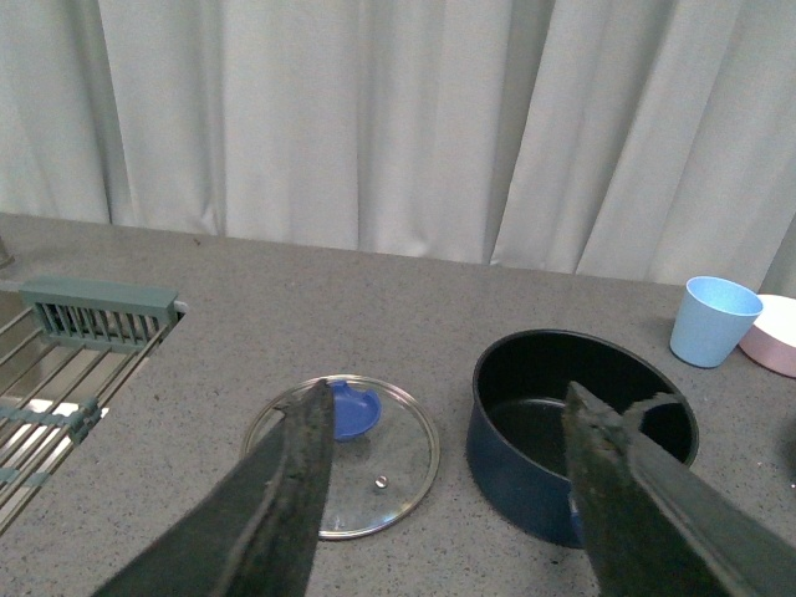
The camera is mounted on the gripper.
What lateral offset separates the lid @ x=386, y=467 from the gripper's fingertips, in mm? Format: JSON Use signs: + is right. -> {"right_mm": -19}
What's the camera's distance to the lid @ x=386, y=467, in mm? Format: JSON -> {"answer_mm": 417}
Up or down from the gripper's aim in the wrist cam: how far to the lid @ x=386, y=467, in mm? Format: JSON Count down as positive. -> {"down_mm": 258}
